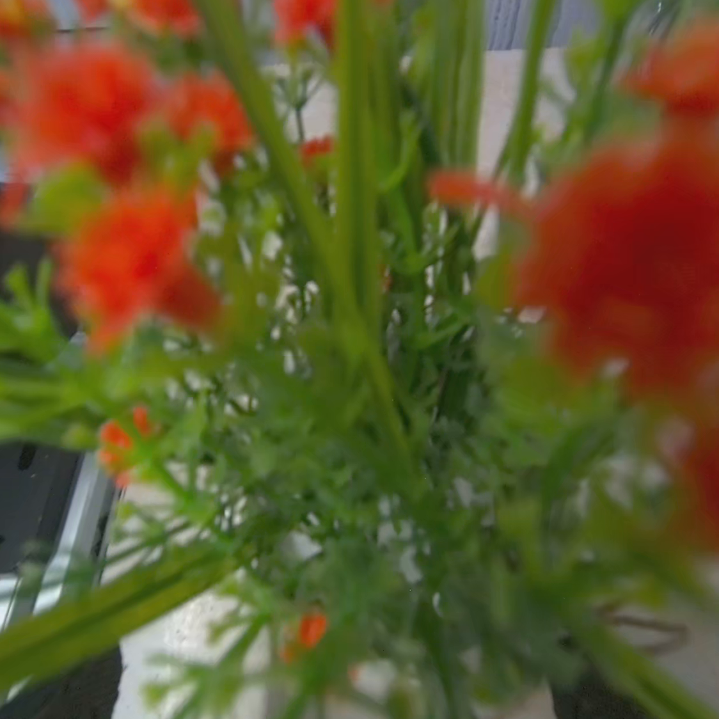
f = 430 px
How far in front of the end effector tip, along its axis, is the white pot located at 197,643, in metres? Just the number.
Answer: 0.033
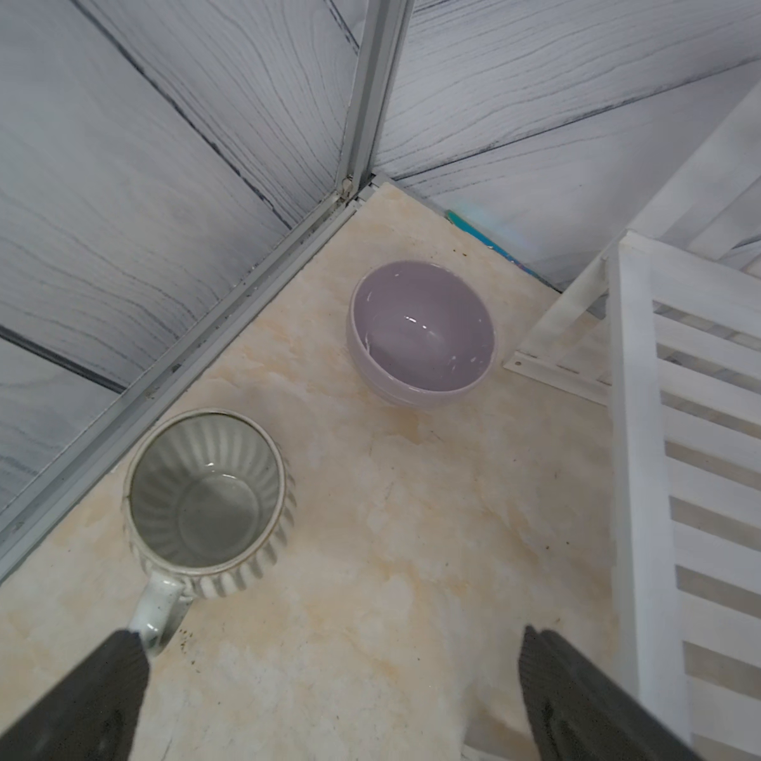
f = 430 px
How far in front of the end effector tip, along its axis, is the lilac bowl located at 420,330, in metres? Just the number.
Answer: 0.290
